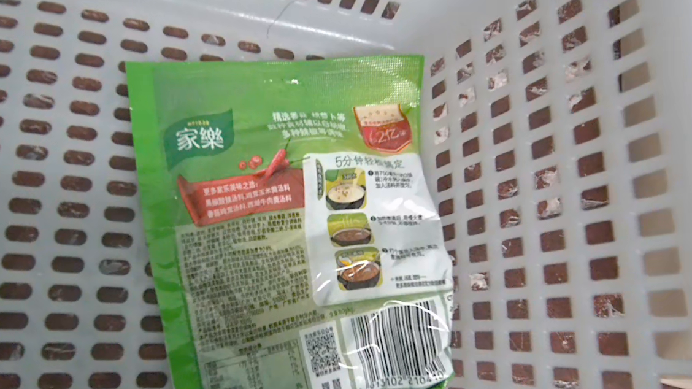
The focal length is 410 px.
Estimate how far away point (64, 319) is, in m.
0.147
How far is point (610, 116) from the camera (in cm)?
12.6
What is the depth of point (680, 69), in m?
0.112
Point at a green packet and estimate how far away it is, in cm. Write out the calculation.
Pixel: (304, 271)
Edges: (155, 283), (443, 243)
Size in the image = √((443 − 155)² + (283 − 243)²) = 291 px
Real size ≈ 11.1 cm
Distance from the camera = focal length × real size / size in the image = 410 × 11.1 / 291 = 15.6 cm
